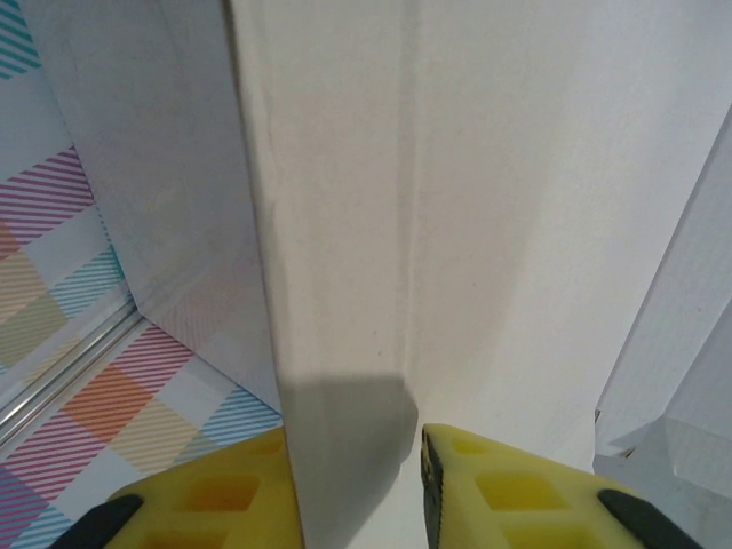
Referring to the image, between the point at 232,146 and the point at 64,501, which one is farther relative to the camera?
the point at 64,501

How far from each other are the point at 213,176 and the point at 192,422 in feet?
1.541

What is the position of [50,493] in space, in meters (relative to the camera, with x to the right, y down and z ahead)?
(-0.405, 0.284, 0.582)

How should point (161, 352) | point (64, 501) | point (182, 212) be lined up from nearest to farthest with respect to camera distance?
point (182, 212) → point (64, 501) → point (161, 352)

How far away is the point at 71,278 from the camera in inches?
21.94

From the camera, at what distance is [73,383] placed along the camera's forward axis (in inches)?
25.79

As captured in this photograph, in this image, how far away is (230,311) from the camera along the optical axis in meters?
0.488

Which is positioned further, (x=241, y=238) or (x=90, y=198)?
(x=90, y=198)

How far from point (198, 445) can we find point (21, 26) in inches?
21.27

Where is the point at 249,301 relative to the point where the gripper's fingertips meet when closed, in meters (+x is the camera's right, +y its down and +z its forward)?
(-0.111, -0.010, 0.350)

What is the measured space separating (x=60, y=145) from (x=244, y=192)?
0.790 ft

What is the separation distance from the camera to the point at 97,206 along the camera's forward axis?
0.522 m

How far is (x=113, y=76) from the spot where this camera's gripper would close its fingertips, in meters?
0.331

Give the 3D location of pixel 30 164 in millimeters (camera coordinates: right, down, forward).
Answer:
(-309, -105, 416)

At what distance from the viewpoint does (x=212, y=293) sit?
48.1 cm

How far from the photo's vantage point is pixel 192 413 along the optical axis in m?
0.677

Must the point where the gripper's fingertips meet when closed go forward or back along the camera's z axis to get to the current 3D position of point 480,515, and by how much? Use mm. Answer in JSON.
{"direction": "back", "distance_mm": 35}

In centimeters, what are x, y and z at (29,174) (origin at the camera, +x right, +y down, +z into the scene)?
(-31.4, -9.6, 42.2)

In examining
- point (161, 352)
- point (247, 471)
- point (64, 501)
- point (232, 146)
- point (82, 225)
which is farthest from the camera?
point (161, 352)

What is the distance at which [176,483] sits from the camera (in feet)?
0.219

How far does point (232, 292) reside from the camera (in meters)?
0.452

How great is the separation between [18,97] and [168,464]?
492mm

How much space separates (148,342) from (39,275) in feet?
0.772

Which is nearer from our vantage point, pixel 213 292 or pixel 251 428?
pixel 213 292

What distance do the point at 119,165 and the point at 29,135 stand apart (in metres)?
0.087

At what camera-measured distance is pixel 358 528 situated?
0.280 feet

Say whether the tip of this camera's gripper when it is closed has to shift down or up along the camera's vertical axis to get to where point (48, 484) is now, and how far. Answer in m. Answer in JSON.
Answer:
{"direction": "down", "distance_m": 0.239}
